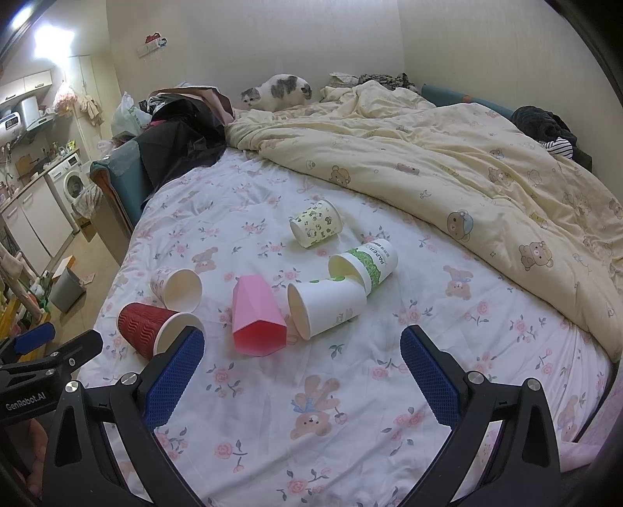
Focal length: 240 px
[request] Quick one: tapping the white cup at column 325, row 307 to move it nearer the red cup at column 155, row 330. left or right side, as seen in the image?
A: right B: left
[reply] A
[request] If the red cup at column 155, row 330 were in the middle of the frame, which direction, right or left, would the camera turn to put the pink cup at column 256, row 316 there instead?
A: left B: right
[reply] B
